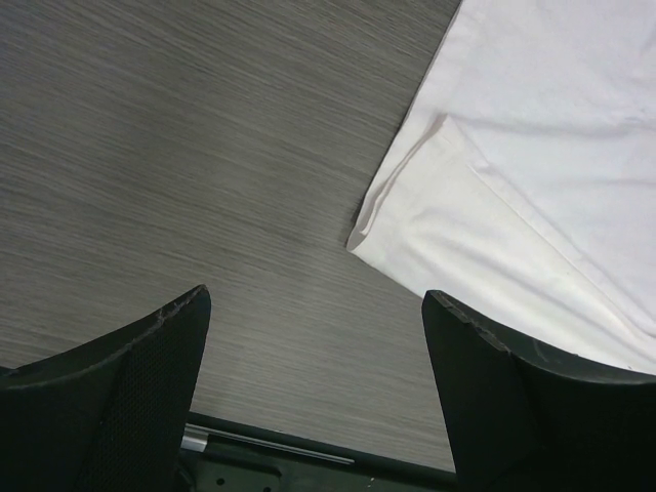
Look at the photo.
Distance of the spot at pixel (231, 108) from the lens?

Approx. 30.6 centimetres

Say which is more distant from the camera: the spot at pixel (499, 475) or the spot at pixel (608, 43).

The spot at pixel (608, 43)

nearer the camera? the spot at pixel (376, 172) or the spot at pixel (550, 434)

The spot at pixel (550, 434)

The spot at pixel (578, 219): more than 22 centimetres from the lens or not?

Yes

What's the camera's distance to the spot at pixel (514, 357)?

Approx. 8.4 centimetres

